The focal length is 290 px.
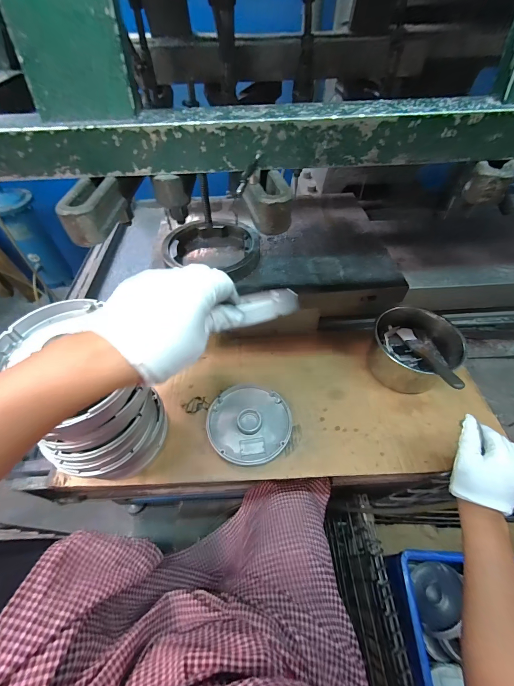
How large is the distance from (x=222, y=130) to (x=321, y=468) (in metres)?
0.449

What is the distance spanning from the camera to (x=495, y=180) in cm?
23.5

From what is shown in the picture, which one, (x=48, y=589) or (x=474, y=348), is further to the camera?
(x=474, y=348)

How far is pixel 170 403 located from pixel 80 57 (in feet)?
1.473

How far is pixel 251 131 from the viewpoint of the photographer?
22.1cm

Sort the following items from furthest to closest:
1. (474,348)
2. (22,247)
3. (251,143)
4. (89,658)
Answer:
(22,247)
(474,348)
(89,658)
(251,143)

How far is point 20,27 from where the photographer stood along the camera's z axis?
18.8cm

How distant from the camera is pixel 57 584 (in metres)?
0.374

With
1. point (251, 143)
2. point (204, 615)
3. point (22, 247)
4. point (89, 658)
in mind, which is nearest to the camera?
point (251, 143)

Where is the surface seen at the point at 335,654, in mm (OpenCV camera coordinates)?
(106, 422, 396)

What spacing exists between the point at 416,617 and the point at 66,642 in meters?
0.695

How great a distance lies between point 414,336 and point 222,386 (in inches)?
14.83

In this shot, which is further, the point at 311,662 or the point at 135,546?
the point at 135,546

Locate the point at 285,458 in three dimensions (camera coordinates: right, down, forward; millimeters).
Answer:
(47, 187, 475)

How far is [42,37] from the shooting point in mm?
193

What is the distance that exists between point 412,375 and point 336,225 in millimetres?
318

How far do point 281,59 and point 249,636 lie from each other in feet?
2.688

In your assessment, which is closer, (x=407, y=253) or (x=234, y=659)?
(x=234, y=659)

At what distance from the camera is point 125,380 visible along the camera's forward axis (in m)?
0.194

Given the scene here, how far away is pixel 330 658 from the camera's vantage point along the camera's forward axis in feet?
1.277

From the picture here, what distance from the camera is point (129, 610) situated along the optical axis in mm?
456

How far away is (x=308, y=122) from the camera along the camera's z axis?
0.219 m

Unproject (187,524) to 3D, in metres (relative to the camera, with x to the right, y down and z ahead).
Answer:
(-0.243, 0.632, 1.018)
